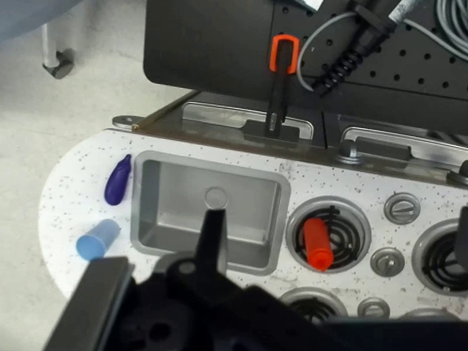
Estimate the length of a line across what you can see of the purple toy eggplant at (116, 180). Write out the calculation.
Real size ≈ 7.4 cm
Endpoints: (111, 204), (122, 159)
Size in the image = sqrt((122 - 111)^2 + (204 - 159)^2) = 46 px
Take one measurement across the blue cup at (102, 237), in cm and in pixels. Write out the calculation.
Real size ≈ 7.5 cm
Endpoints: (80, 255), (118, 225)
Size in the image = sqrt((118 - 80)^2 + (255 - 225)^2) = 48 px
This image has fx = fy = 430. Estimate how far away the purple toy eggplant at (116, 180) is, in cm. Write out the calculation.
Depth = focal length * real size / size in the image = 430 * 7.4 / 46 = 69.2 cm
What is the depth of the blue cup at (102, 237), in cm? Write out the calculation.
Depth = focal length * real size / size in the image = 430 * 7.5 / 48 = 67.2 cm
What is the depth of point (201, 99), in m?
0.798
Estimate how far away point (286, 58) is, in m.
0.448
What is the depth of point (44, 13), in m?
0.741
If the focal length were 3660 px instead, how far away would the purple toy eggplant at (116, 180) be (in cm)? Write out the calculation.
Depth = focal length * real size / size in the image = 3660 * 7.4 / 46 = 588.8 cm
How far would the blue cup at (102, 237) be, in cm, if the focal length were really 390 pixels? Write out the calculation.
Depth = focal length * real size / size in the image = 390 * 7.5 / 48 = 60.9 cm
